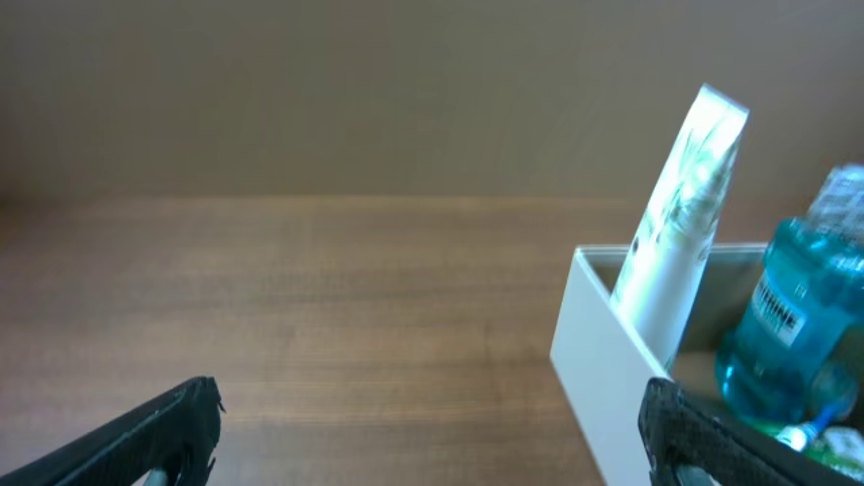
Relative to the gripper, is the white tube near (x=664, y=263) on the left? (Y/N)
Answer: N
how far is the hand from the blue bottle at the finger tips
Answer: 10.5 inches
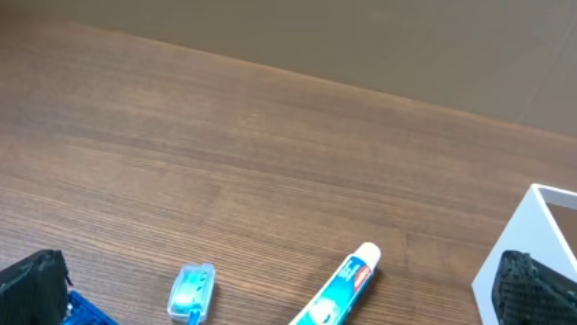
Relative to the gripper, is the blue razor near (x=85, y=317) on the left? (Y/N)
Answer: Y
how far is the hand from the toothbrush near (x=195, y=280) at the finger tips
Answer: 8.0 inches
